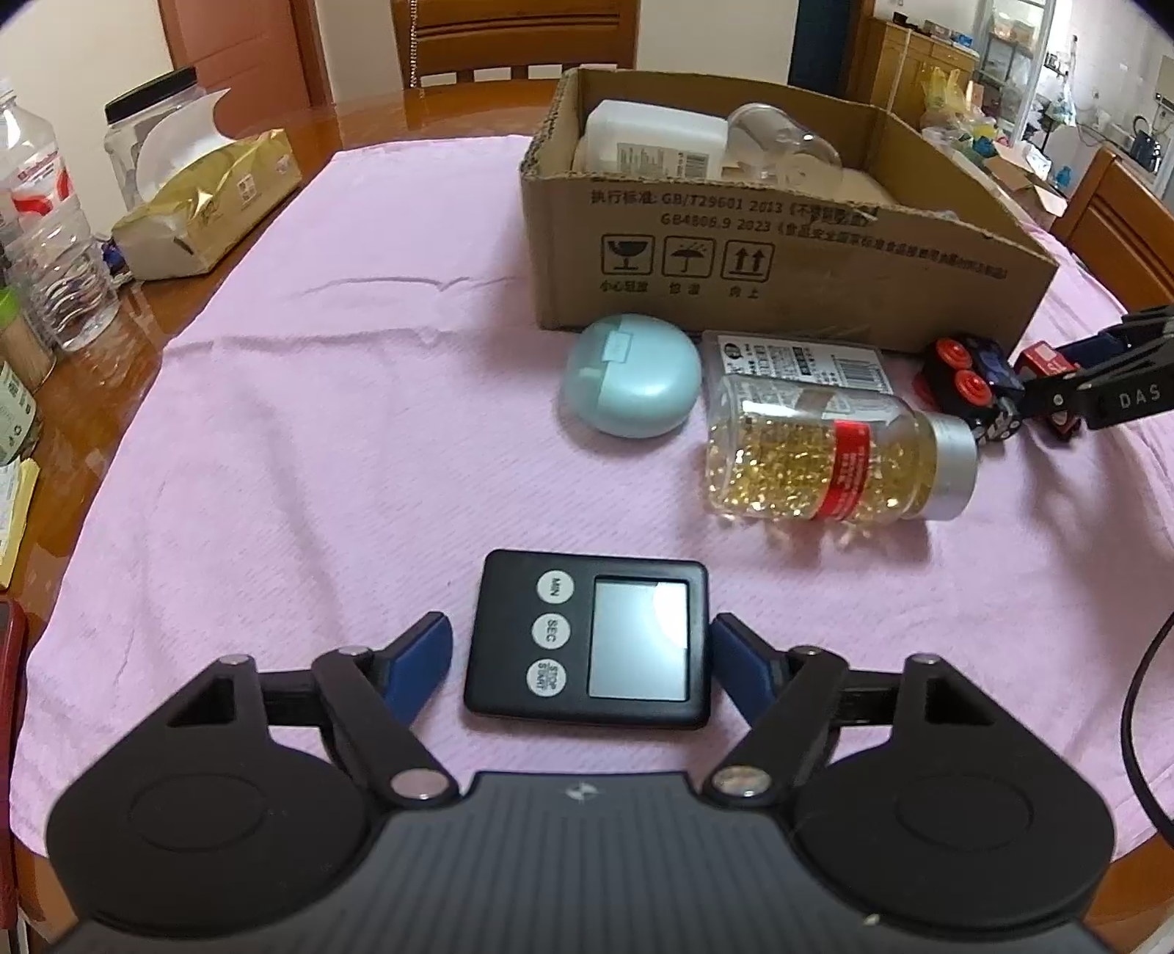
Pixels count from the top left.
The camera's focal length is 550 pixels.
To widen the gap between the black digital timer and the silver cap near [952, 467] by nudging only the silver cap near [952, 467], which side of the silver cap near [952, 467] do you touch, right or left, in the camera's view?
left

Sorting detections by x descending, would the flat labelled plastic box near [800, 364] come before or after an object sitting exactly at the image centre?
before

